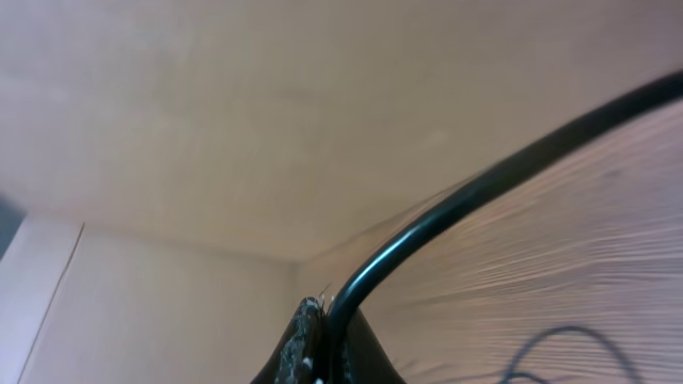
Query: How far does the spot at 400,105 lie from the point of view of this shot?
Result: Looks like 374 mm.
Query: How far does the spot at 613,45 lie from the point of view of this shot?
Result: Looks like 288 mm.
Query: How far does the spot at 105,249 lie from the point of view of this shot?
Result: Looks like 981 mm.
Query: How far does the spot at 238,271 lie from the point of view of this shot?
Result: Looks like 1128 mm.
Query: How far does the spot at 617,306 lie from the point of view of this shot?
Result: Looks like 310 mm.
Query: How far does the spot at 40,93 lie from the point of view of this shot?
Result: Looks like 406 mm.
